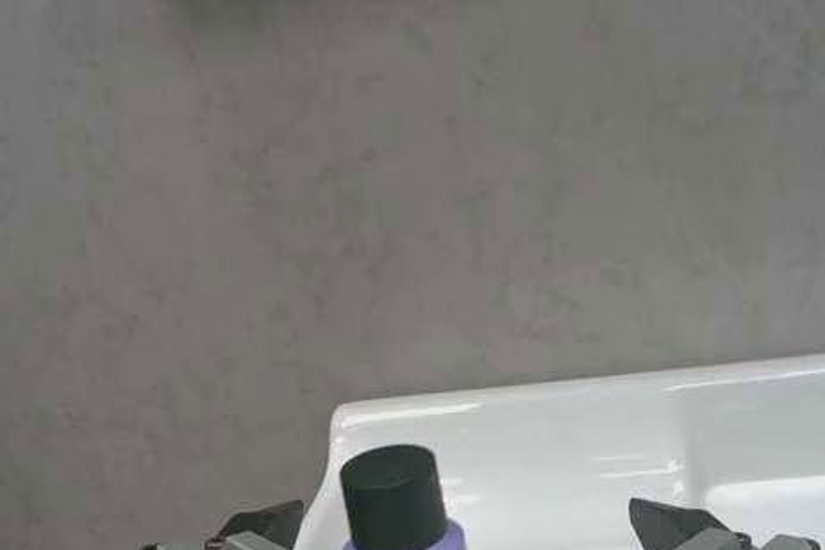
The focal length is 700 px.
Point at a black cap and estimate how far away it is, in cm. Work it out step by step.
Position in the image: (390, 484)
Endpoints: (346, 510), (439, 492)
Apparent size = sqrt((439 - 346)**2 + (510 - 492)**2) = 95 px
Physical size ~ 3.1 cm
Depth = focal length * physical size / apparent size = 700 * 3.1 / 95 = 22.8 cm
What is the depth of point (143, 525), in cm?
50.3
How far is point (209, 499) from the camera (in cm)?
48.7
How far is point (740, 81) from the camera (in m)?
0.359
